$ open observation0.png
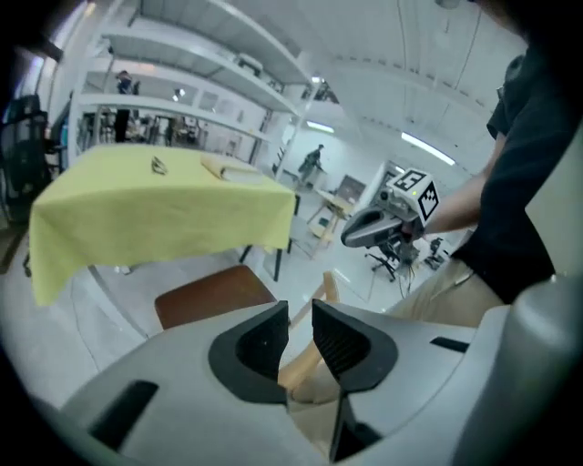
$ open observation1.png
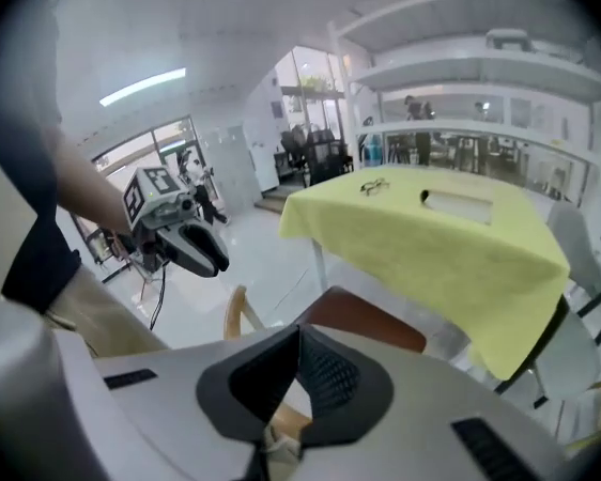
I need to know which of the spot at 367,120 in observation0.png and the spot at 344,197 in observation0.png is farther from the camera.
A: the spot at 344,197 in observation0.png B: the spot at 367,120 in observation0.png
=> A
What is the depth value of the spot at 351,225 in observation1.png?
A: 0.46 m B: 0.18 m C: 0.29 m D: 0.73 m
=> A
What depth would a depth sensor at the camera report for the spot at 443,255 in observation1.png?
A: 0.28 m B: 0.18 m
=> A
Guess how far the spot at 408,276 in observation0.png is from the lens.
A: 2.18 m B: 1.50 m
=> A
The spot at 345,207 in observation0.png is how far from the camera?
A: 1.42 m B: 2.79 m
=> A
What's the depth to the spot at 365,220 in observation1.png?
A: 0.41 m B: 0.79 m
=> A
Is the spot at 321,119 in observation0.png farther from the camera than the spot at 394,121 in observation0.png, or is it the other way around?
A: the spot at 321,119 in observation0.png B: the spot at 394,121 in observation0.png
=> A
